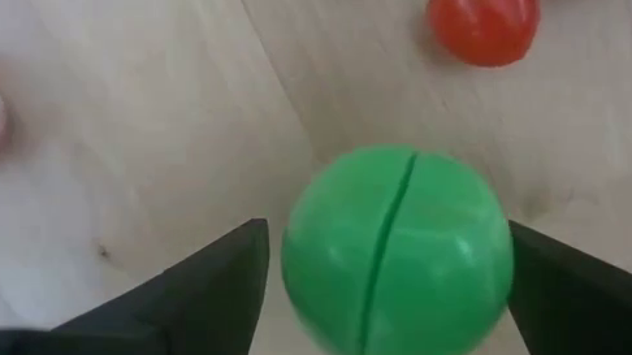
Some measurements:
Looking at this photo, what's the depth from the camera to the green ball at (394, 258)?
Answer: 77 mm.
